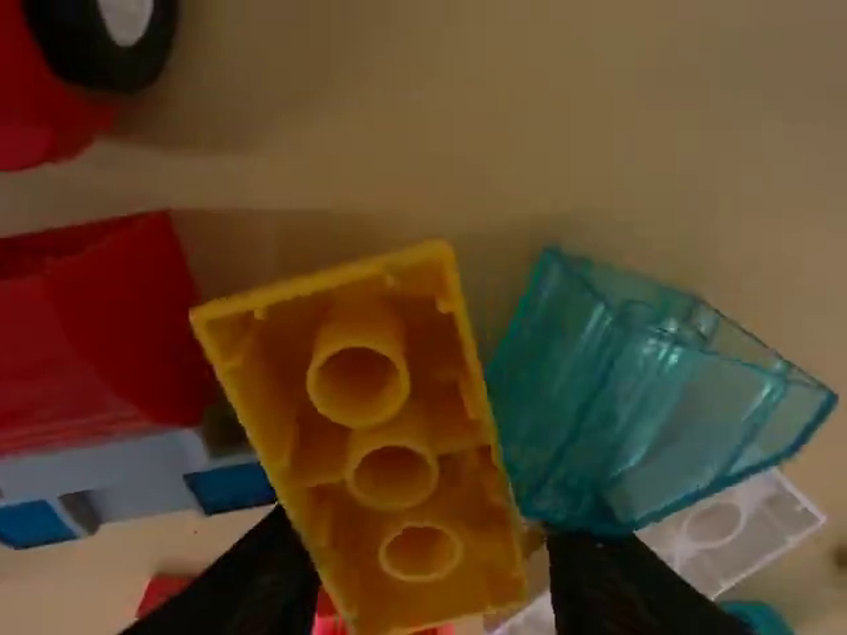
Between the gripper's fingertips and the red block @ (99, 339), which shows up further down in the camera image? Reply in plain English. The gripper's fingertips are further down in the camera image.
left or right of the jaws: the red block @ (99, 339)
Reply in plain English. Pretty sure it's left.
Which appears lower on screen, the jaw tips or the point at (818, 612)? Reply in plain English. In the 2D image, the point at (818, 612) appears lower than the jaw tips.
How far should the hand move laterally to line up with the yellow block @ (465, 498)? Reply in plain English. Should be 0.4 centimeters right.
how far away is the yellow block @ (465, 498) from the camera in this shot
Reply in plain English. Maybe 7.8 centimeters.
